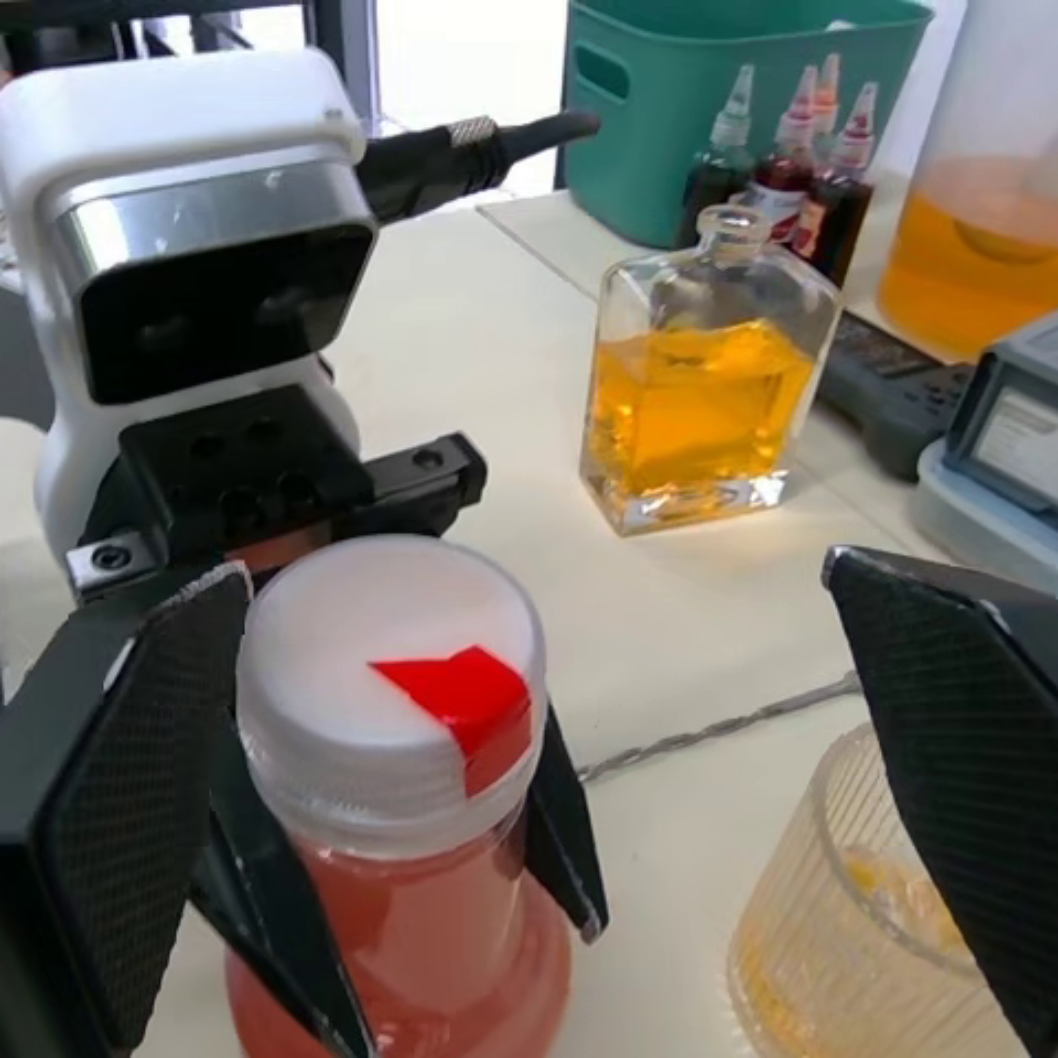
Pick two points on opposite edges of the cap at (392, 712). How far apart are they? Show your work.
Physical size: about 4.6 cm
Edges: (392, 536), (392, 858)
Size in pixels = 858 - 536 = 322 px
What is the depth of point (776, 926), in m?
0.224
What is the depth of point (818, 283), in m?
0.359
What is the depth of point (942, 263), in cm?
51.8
